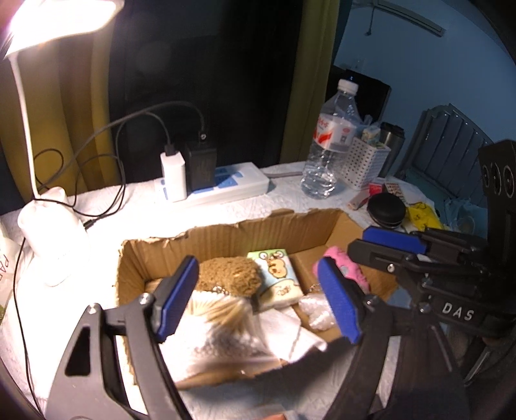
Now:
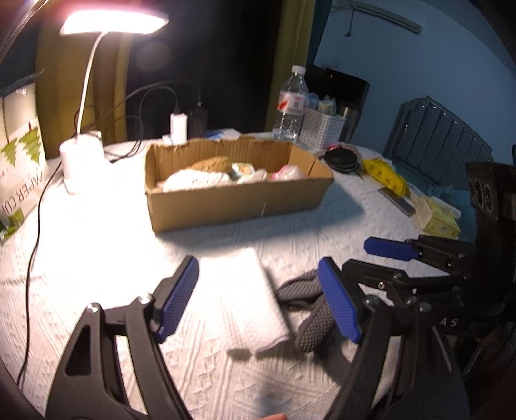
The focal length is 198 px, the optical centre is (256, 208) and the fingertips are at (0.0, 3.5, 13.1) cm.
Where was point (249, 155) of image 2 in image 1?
[282, 236]
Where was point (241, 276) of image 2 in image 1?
out of view
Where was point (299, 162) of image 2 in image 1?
[346, 237]
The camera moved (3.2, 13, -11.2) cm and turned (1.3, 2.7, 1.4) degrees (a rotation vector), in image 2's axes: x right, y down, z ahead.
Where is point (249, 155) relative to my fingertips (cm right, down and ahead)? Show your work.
Same point in image 1: (282, 236)
Lens distortion: small
Corrected for the turn = (282, 236) rotated by (-1.3, -2.7, -1.4) degrees = (273, 240)
Parallax in y = 240 - 155 = 85 px
Pixels from centre = 240 - 208 = 32 px
Depth = (focal length × move down - pixels from centre × move ahead) / parallax = (198 × 13 - 32 × (-11.2)) / 85 = (2574 - (-358.4)) / 85 = 2932.4 / 85 = 34.5 cm
Right of the camera ≈ -1.2 cm
Down from the camera ≈ -9.5 cm
Offset = (right, down, depth) - fingertips = (-1.2, -9.5, 34.5) - (0.0, 3.5, 13.1) = (-1.2, -13.0, 21.4) cm
Between the fingers? no
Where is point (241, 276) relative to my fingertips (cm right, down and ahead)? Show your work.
Same point in image 1: out of view, so can't triangulate
Depth ≈ 19.2 cm
Right of the camera ≈ -1.5 cm
Down from the camera ≈ 6.8 cm
Offset = (right, down, depth) - fingertips = (-1.5, 6.8, 19.2) - (0.0, 3.5, 13.1) = (-1.5, 3.3, 6.1) cm
Between the fingers? no
